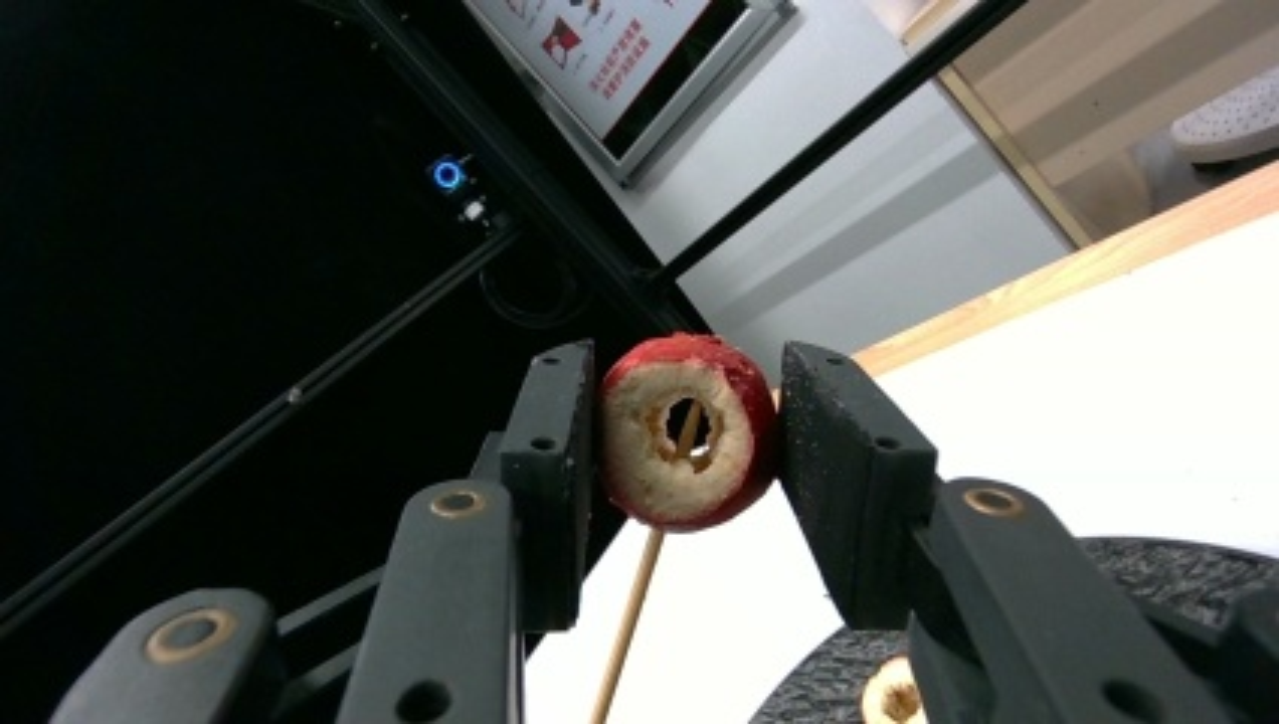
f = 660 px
Operator: Could you tell me the width of the red-skinned slice at (x=680, y=493)?
Robot: 2.5 centimetres
